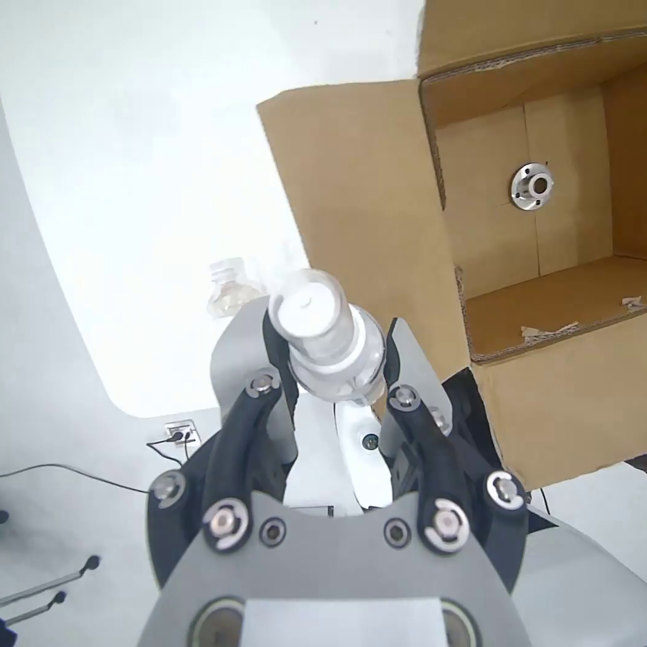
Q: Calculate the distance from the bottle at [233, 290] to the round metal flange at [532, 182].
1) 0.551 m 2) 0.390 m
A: 2
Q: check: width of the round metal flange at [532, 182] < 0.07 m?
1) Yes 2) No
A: 1
